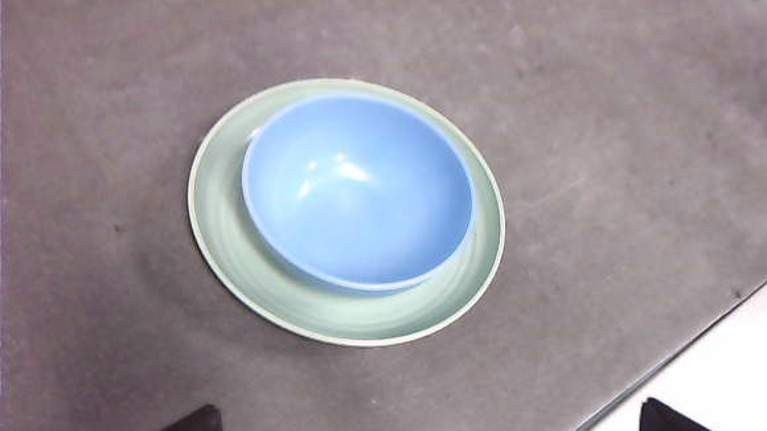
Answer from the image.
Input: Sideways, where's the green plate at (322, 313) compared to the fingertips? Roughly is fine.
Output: left: 0.07 metres
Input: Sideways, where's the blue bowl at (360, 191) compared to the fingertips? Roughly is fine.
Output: left: 0.05 metres
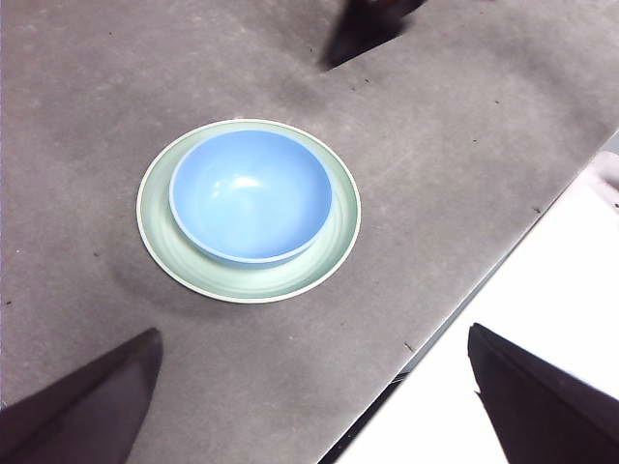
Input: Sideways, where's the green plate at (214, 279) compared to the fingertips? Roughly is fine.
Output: left: 0.09 metres
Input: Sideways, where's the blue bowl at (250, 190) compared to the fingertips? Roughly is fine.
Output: left: 0.07 metres
